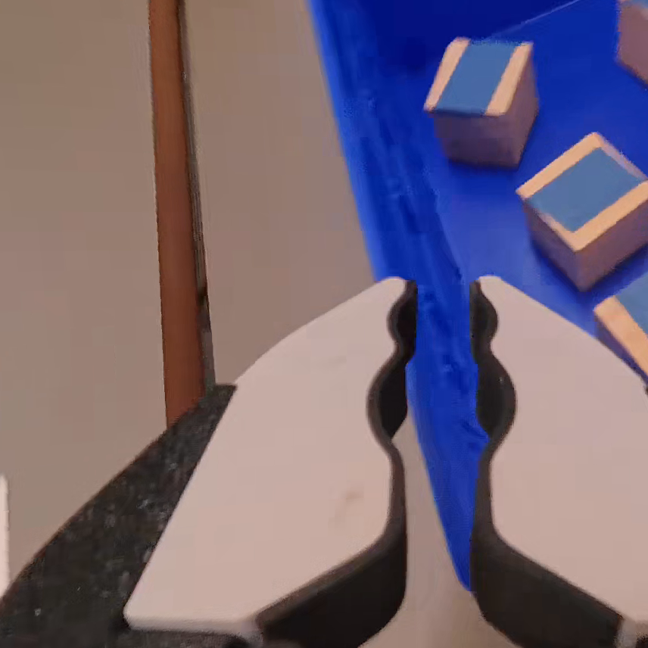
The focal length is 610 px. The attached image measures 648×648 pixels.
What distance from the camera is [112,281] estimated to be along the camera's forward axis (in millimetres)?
354

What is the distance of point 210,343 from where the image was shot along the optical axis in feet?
1.125

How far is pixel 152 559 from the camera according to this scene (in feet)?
0.240

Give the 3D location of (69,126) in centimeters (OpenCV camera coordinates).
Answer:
(-15.0, -12.3, 42.3)

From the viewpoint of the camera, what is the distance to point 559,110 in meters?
0.291

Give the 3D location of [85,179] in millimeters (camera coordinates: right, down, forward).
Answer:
(-133, -85, 397)

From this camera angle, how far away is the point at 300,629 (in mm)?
67

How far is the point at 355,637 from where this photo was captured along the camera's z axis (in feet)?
0.241

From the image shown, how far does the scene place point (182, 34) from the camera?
0.455 meters

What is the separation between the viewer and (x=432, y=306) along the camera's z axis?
211 millimetres

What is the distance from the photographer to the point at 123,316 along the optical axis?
13.43 inches

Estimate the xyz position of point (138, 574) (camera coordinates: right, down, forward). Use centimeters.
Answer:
(-1.9, 2.7, 7.2)
